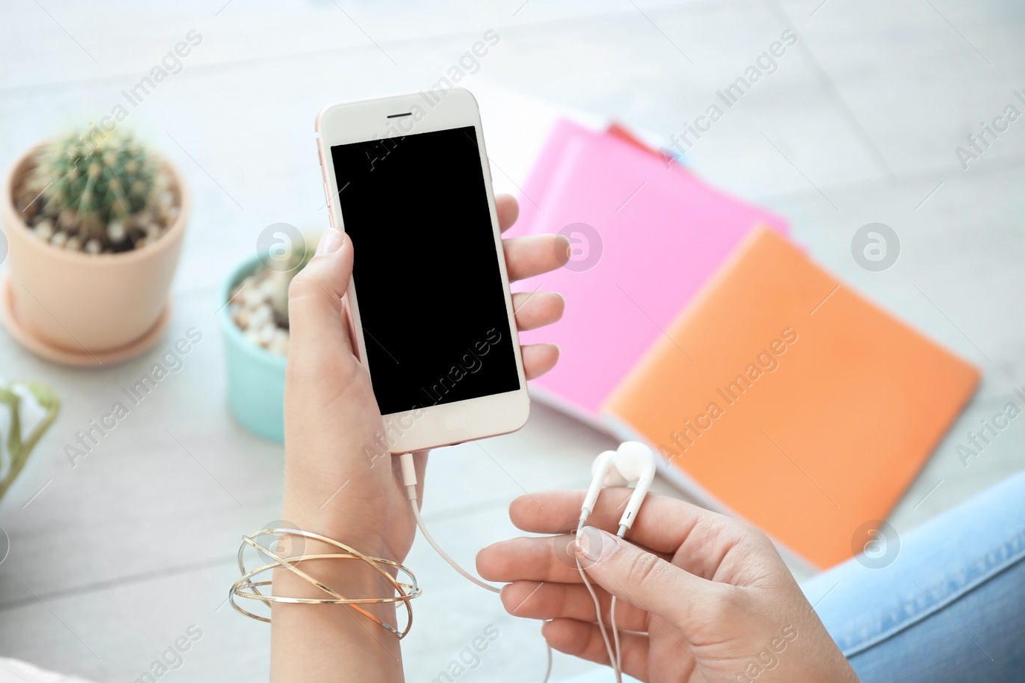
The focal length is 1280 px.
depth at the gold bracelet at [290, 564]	46 centimetres.
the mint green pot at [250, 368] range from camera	63 centimetres.
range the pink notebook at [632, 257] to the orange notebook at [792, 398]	12 centimetres.
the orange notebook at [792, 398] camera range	69 centimetres.
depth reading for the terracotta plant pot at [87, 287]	62 centimetres.
